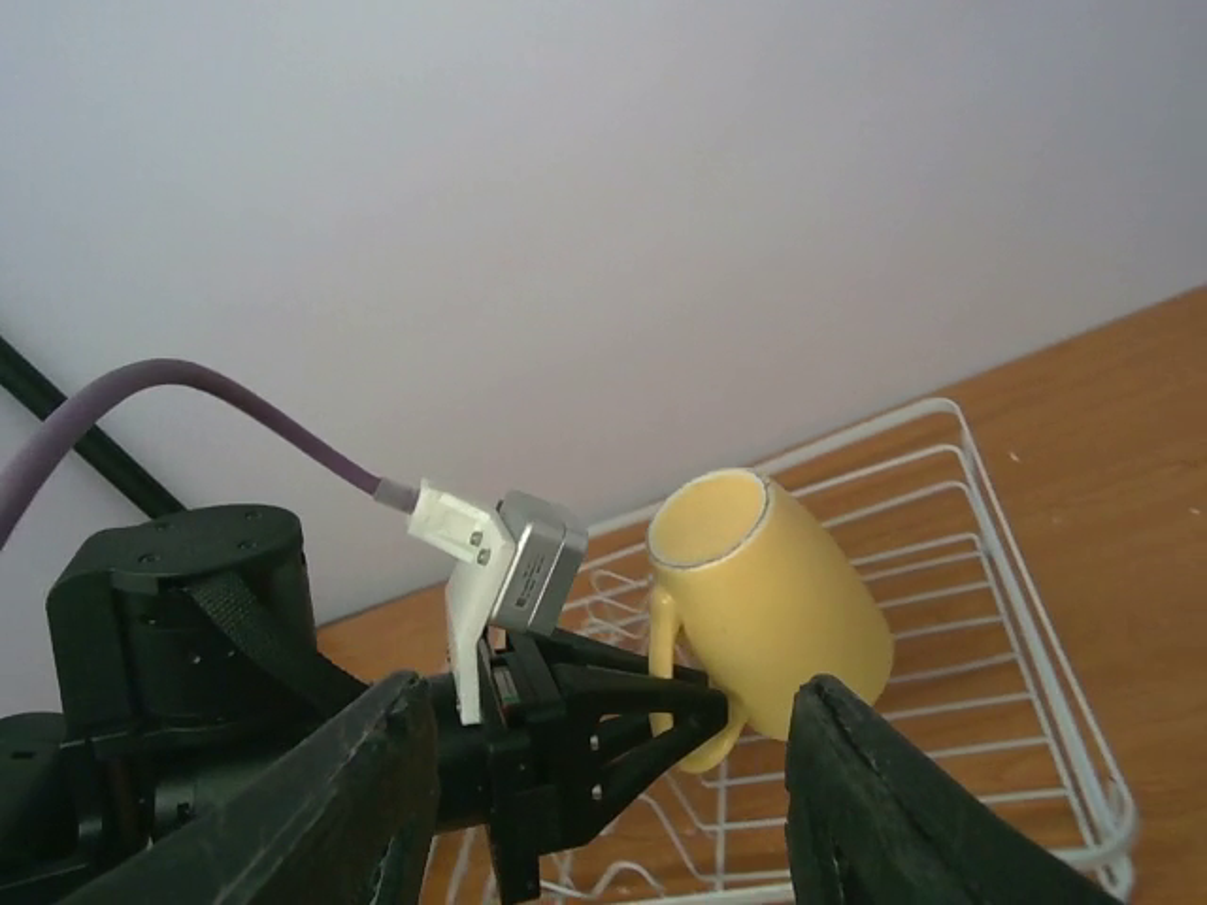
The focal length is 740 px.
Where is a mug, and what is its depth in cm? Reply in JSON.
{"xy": [774, 611], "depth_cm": 28.4}
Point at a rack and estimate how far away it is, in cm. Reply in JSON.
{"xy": [983, 692], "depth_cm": 44.2}
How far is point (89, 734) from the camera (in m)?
0.221
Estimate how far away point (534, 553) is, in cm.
25.0
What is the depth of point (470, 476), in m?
0.854
